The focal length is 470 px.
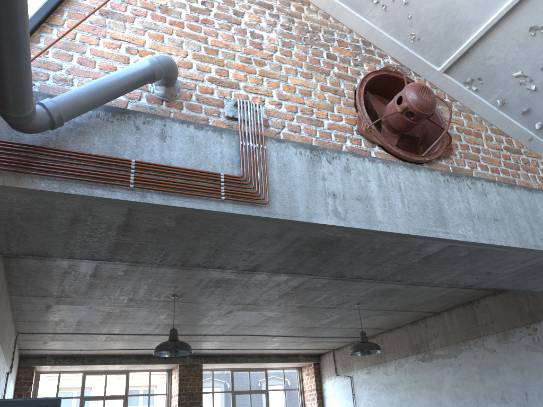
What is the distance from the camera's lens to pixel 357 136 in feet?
13.2

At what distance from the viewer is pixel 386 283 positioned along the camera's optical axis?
6519mm

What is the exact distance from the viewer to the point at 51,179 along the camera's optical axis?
8.73 feet

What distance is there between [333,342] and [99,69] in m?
8.74

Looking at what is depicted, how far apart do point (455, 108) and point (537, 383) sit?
432 centimetres

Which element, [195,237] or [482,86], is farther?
[482,86]

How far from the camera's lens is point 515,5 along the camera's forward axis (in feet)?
13.1

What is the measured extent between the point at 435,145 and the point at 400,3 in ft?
4.42

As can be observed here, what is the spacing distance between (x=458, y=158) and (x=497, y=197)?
1.67 ft

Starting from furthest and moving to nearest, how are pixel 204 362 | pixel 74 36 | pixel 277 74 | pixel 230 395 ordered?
pixel 230 395 → pixel 204 362 → pixel 277 74 → pixel 74 36

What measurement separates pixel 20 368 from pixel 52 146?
8.36 meters

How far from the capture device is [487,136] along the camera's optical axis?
4816mm

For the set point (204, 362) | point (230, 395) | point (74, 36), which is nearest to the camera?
point (74, 36)

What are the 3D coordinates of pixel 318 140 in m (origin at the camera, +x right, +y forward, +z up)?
(0.38, 3.81, 0.51)

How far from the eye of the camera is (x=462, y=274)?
4700mm

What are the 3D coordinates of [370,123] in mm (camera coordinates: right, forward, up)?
(858, 4080, 697)

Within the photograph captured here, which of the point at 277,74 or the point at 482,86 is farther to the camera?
the point at 482,86

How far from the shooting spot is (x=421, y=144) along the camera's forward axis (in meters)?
4.72

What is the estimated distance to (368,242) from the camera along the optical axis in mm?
3721

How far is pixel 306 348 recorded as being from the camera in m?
11.1

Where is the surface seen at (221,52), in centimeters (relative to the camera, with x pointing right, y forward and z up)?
(-40, 380, 122)

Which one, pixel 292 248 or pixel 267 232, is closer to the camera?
pixel 267 232

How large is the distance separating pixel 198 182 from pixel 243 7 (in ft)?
6.41
